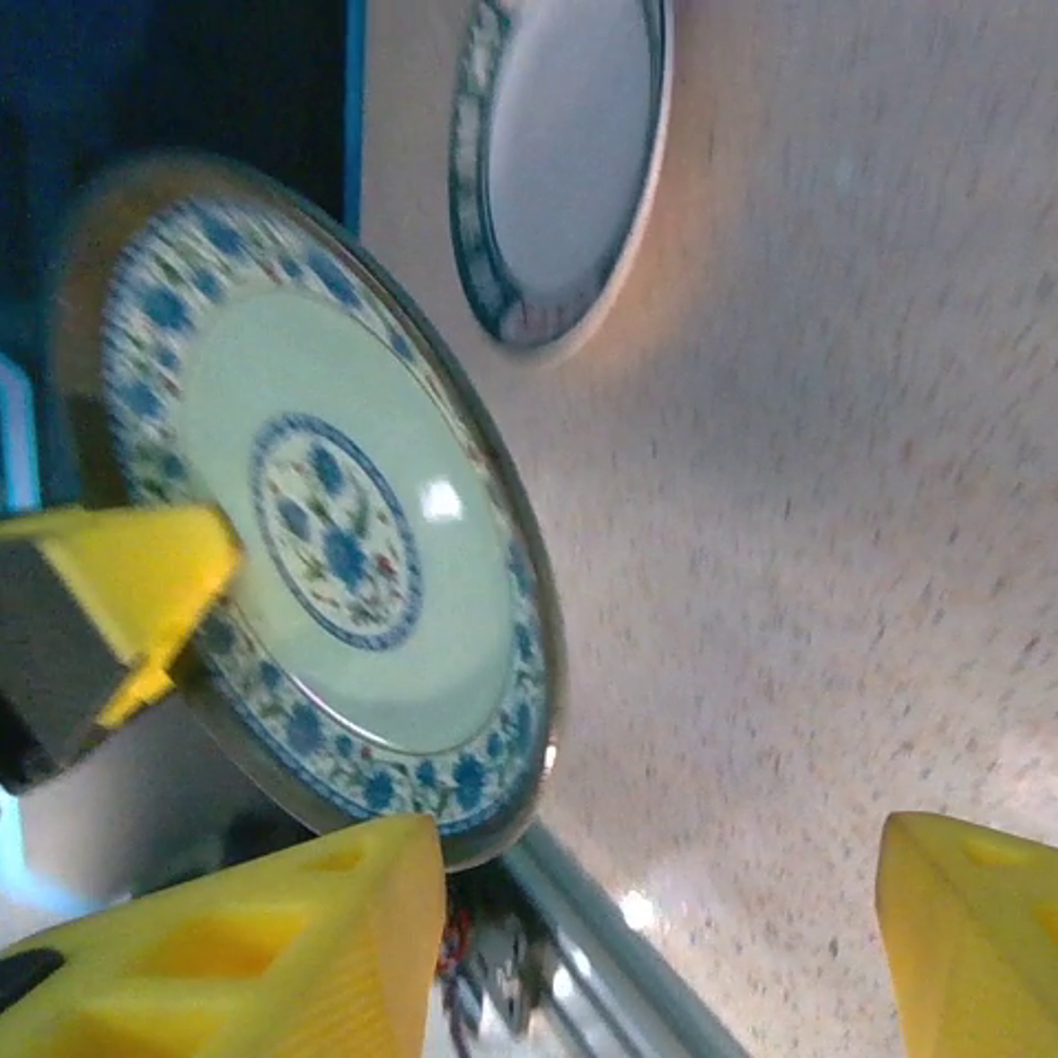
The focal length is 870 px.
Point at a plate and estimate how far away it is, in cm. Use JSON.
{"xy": [382, 655], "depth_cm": 19.2}
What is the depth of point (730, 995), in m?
0.30
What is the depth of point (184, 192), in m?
0.15
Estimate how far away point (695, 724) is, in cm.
30.7
